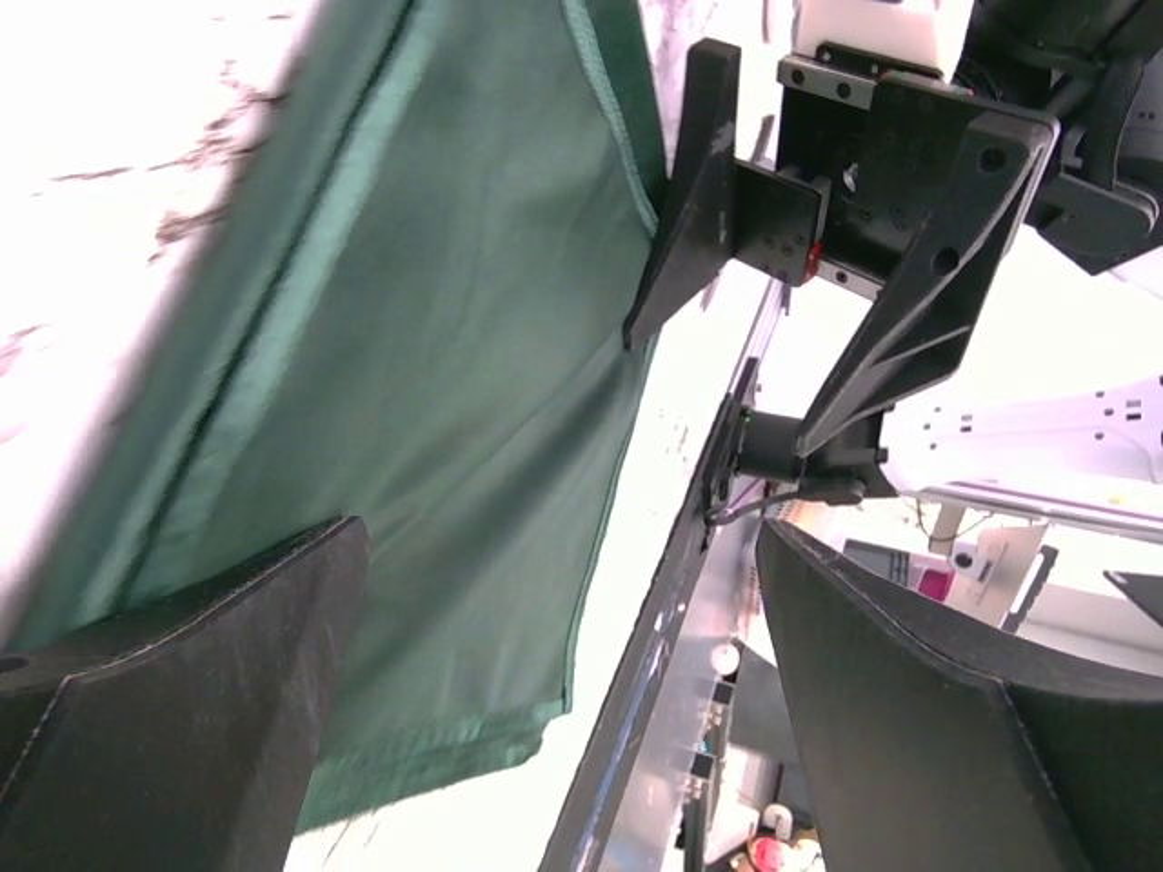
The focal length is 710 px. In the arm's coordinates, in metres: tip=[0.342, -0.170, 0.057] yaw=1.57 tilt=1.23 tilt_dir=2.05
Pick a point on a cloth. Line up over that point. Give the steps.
Cloth: at (389, 349)
Going straight down, the gripper lands at: (384, 497)
Offset right in the image ≈ 0.007 m
Offset up in the image ≈ 0.033 m
Image right, in the arm's axes = (cos(yaw), sin(yaw)) = (cos(1.57), sin(1.57)) = (0.001, 1.000)
Image up, in the arm's axes = (-sin(yaw), cos(yaw)) = (-1.000, 0.001)
Move = offset right · image right + offset up · image up = 0.007 · (0.001, 1.000) + 0.033 · (-1.000, 0.001) = (-0.033, 0.007) m
New position = tip + move = (0.342, -0.170) + (-0.033, 0.007) = (0.309, -0.163) m
Length of the move = √((-0.033)² + 0.007²) = 0.034 m
Lined up to begin with (within 0.02 m)? 0.034 ≥ 0.02, so no
